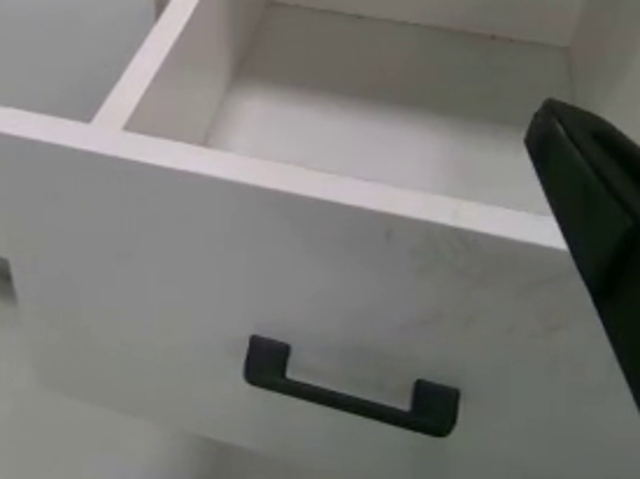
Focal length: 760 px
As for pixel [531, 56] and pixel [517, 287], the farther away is pixel [531, 56].
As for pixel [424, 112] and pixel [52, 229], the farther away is pixel [424, 112].
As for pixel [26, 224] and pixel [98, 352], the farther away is pixel [98, 352].
